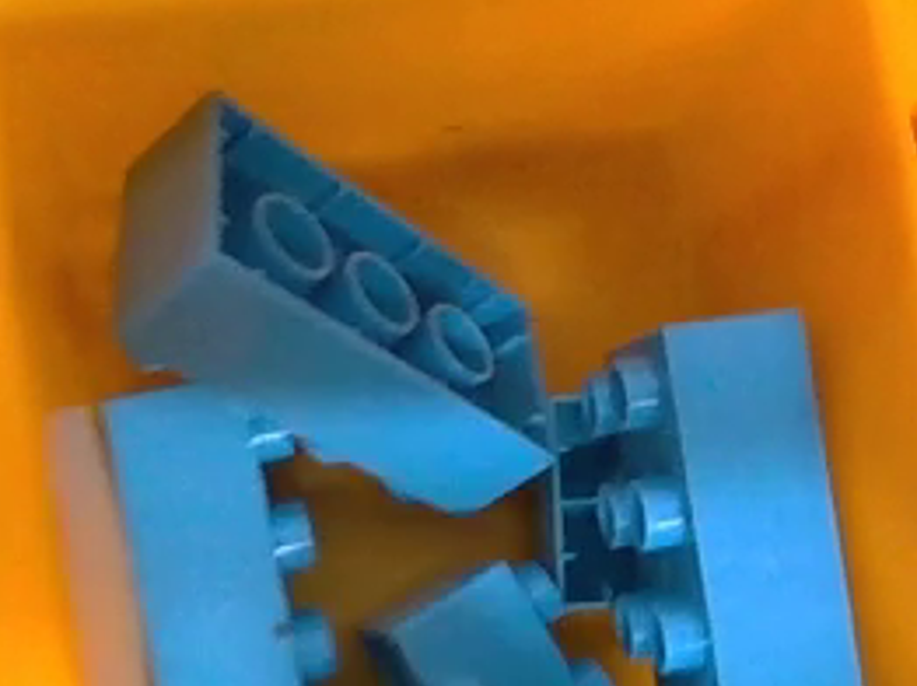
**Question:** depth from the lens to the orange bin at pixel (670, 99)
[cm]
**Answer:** 21.4

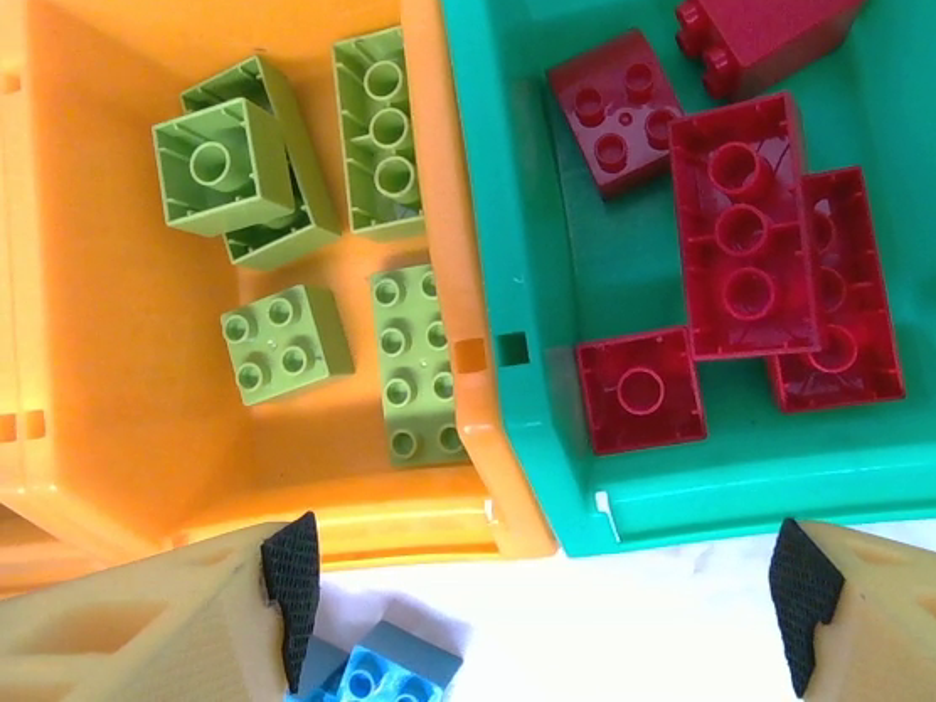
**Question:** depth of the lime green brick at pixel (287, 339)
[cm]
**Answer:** 21.1

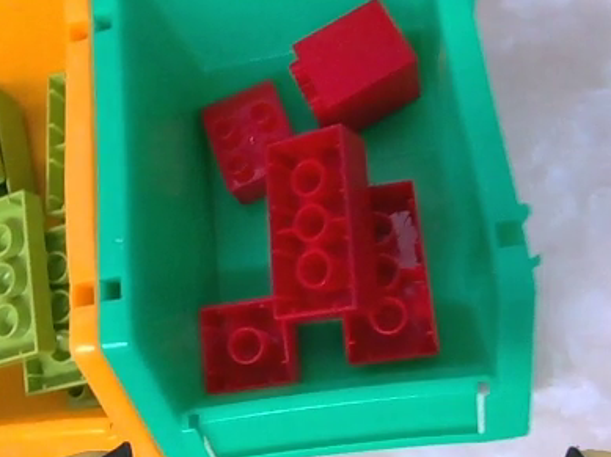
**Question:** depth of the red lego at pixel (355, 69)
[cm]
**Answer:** 23.1

